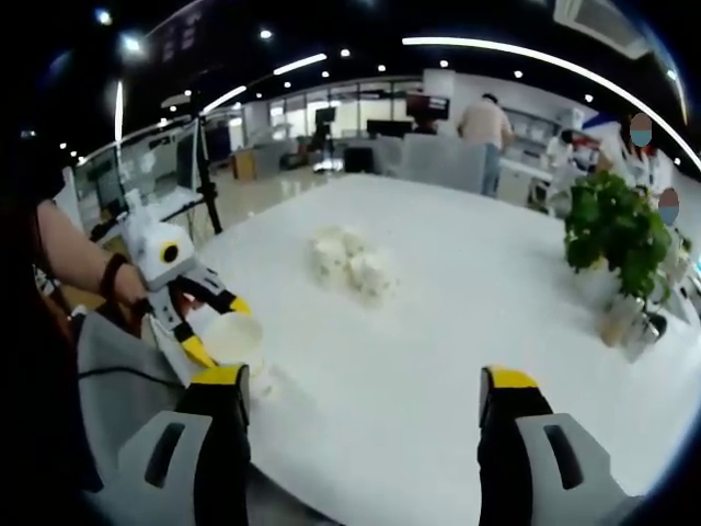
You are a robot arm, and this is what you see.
- How far away does the spot at pixel [229, 94] sit from the point where this was shot?
[a] 21.8 feet
[b] 13.2 feet
- b
- For this image, determine the depth of the spot at pixel [299, 77].
[a] 14.3 feet
[b] 7.6 feet
- a
- When you look at this photo, can you tell me which of the two, the spot at pixel [501, 91] or the spot at pixel [383, 80], is positioned farther away from the camera that took it?
[a] the spot at pixel [383, 80]
[b] the spot at pixel [501, 91]
- a
- Taking depth into account, what's the distance between the spot at pixel [501, 91] and the spot at pixel [368, 429]?
[a] 17.8 feet
[b] 31.5 feet
- a
- Has the spot at pixel [368, 429] got more than 0.49 feet of space between it and the camera?
[a] Yes
[b] No
- a
- The spot at pixel [388, 426] is less than 1 foot from camera, true?
[a] No
[b] Yes
- b
